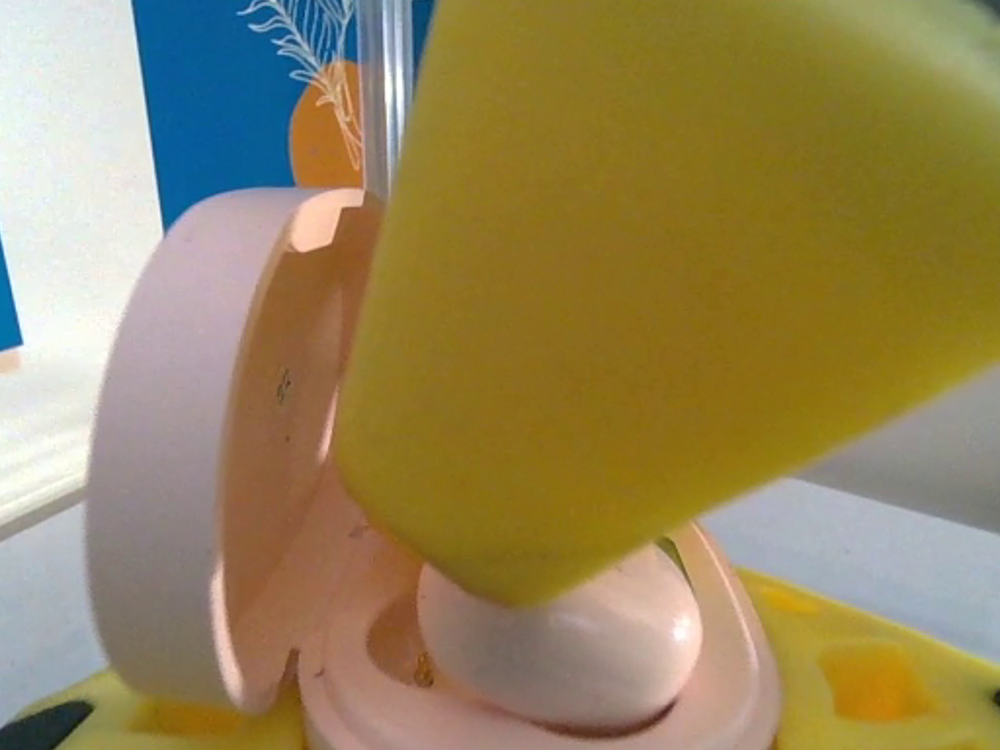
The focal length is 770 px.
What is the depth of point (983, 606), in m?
0.500
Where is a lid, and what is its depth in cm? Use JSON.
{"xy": [196, 467], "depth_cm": 4.5}
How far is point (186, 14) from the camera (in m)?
0.609
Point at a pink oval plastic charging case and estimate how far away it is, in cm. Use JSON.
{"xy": [200, 397], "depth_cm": 4.5}
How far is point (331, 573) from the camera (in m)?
0.074
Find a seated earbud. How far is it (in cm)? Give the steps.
Position in the image: (594, 661)
Edges: (431, 658), (701, 634)
Apparent size = sqrt((701 - 431)**2 + (658 - 634)**2) = 271 px
Actual size ~ 2.2 cm
Depth = focal length * actual size / apparent size = 770 * 2.2 / 271 = 6.3 cm
